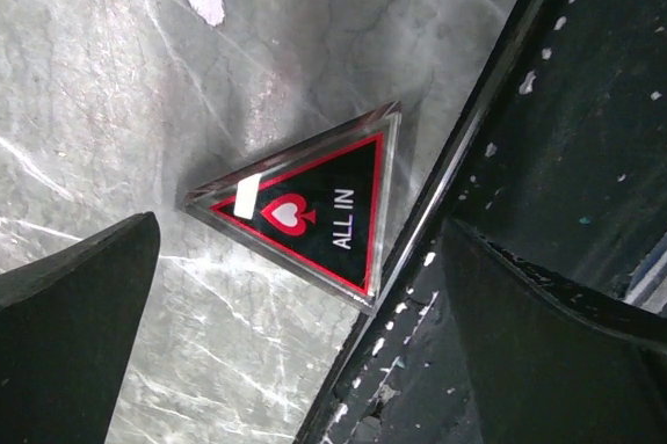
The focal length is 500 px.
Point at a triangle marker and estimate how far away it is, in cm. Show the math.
Location: (299, 205)
Edges: (204, 185), (385, 207)
Size in the image = √((385 - 204)² + (207 - 185)²) = 182 px
Real size ≈ 5.4 cm
Depth = focal length · real size / size in the image = 500 · 5.4 / 182 = 14.8 cm
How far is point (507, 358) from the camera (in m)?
0.10
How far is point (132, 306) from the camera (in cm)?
12.9
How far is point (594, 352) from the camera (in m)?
0.07
